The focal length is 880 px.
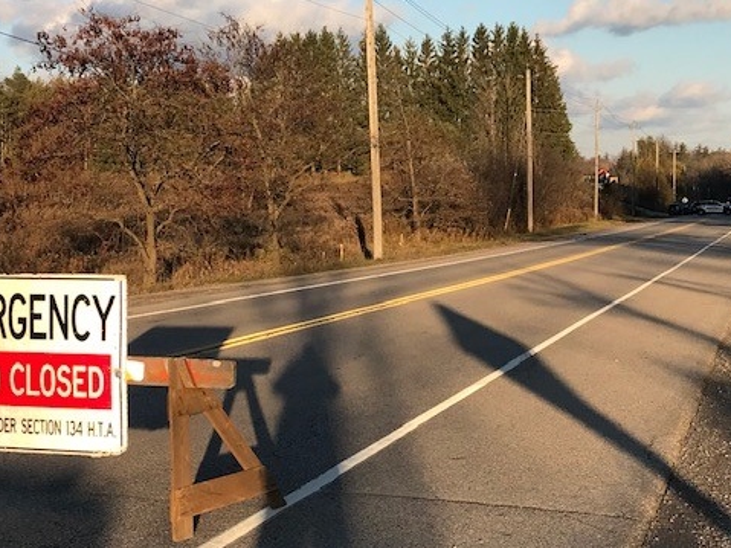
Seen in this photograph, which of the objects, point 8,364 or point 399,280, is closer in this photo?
point 8,364

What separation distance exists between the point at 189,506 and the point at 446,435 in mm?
2727

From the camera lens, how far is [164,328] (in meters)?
13.0

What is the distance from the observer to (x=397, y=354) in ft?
35.6

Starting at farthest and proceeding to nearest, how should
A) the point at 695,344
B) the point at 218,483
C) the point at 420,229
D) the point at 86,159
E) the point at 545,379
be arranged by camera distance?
the point at 420,229 → the point at 86,159 → the point at 695,344 → the point at 545,379 → the point at 218,483

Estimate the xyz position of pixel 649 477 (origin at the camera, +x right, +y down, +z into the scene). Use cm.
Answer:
(197, 141, 609)

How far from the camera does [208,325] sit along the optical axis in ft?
43.7

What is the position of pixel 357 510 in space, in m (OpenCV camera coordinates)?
(-0.05, 1.43, 5.29)

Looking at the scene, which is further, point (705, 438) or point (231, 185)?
point (231, 185)

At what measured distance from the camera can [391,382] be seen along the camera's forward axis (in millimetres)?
9189

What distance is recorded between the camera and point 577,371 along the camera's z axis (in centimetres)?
985

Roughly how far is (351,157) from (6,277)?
32.2m

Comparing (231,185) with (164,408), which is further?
(231,185)

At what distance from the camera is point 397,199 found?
1725 inches

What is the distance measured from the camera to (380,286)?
2030 cm

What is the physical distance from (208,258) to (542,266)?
10796mm

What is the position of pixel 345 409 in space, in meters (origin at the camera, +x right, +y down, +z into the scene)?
(-0.18, 1.23, 7.96)

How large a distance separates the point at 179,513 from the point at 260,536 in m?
0.46

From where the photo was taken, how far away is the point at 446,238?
43994 millimetres

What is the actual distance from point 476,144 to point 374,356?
4620 cm

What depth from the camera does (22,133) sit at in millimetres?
21682

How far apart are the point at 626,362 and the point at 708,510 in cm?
519

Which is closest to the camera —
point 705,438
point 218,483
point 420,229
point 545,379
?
point 218,483
